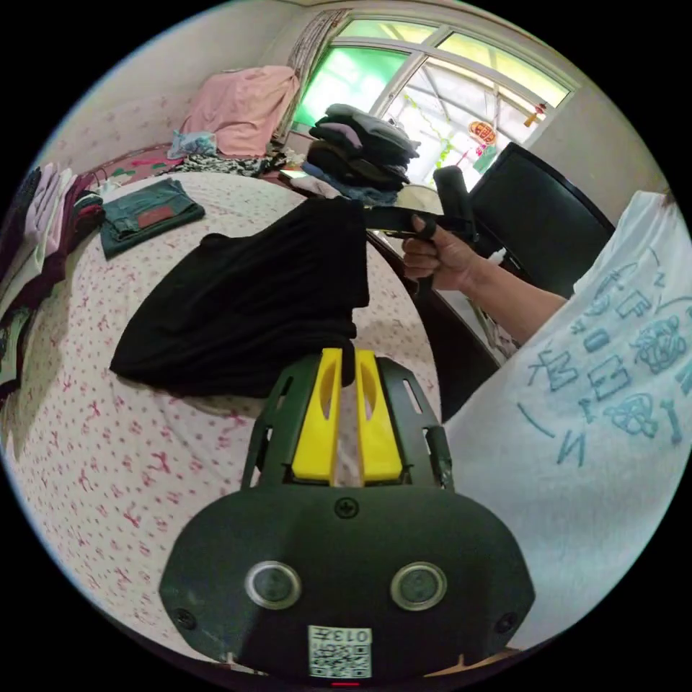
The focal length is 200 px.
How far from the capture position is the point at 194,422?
19.1 centimetres

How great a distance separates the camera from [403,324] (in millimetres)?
477

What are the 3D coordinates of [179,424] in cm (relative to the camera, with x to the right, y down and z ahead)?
(-20.3, 8.7, 18.0)

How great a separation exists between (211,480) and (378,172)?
1.006 meters

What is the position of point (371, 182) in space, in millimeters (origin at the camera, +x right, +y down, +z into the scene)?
(83, -660, 636)

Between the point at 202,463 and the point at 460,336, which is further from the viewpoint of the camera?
the point at 460,336

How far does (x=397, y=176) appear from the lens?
678 millimetres

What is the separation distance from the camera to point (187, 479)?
15.7cm

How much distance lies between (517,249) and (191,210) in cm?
128.7

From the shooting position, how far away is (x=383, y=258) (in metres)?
0.615

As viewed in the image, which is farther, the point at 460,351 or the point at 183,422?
the point at 460,351

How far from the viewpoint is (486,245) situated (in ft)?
2.720

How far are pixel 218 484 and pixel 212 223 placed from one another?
22.07 inches

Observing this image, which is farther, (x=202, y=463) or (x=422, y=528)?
(x=202, y=463)

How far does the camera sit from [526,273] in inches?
28.46

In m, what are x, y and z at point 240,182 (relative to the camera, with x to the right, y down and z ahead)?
(-0.420, -0.641, 0.547)

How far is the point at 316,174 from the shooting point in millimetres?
610

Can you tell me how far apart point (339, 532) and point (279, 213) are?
2.327 ft

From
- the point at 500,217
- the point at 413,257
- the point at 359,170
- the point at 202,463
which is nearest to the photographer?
the point at 202,463

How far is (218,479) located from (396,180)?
108.6cm

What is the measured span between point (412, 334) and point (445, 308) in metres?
0.228

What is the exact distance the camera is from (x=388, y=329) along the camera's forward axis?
43.9cm

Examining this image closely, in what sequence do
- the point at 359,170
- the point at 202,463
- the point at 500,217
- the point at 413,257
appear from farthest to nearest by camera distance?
the point at 500,217
the point at 359,170
the point at 413,257
the point at 202,463
